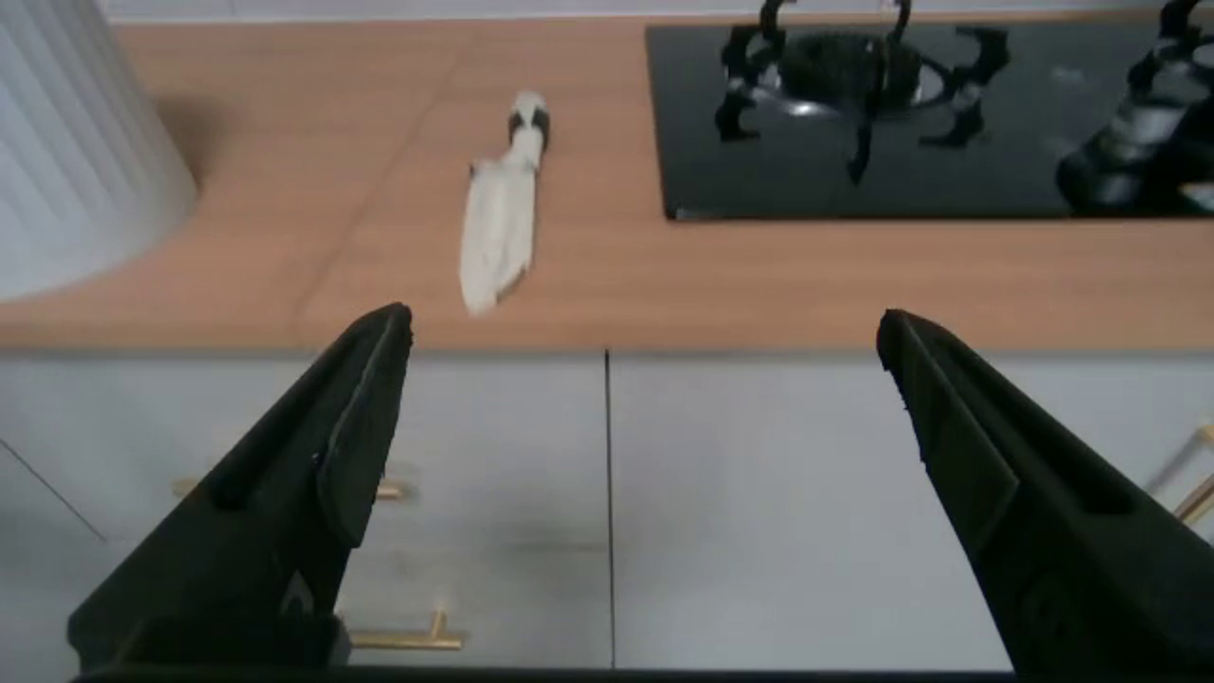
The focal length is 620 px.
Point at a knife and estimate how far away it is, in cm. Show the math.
Position in the image: (505, 215)
Edge pixels: (468, 198), (536, 207)
Size in the image = √((536 - 468)² + (207 - 198)²) = 69 px
Physical size ≈ 4.2 cm
Depth = focal length · physical size / size in the image = 620 · 4.2 / 69 = 37.7 cm
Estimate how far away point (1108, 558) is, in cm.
6.9
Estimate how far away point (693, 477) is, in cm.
44.6
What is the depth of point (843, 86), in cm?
48.4
